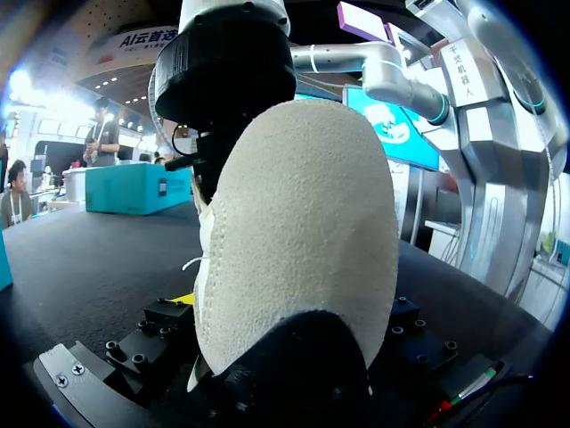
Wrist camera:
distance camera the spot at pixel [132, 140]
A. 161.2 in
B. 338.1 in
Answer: A
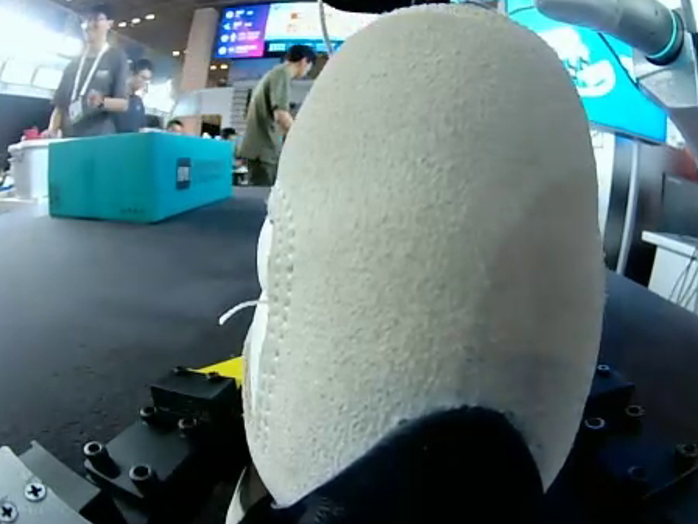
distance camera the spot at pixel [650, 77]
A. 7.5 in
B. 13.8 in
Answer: B
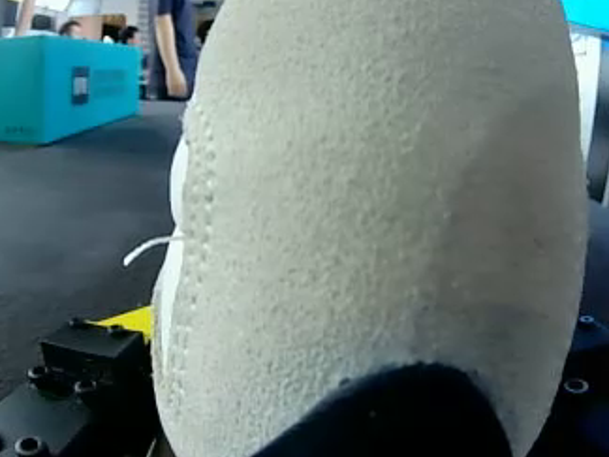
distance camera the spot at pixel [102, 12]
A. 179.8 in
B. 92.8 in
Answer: A
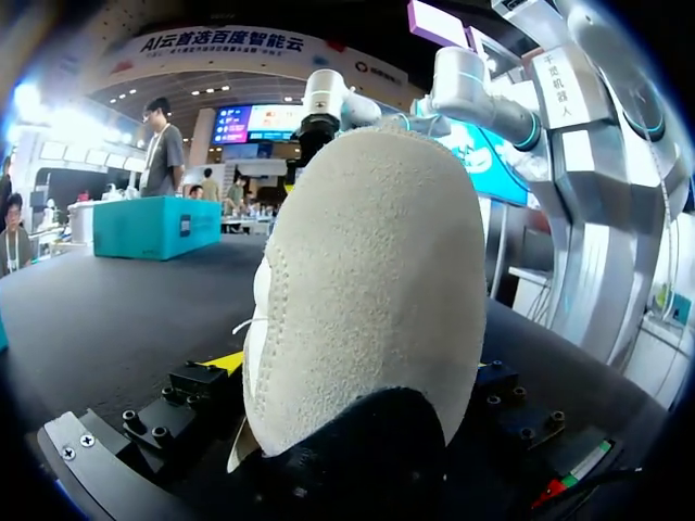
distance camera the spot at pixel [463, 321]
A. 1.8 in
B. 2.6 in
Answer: A
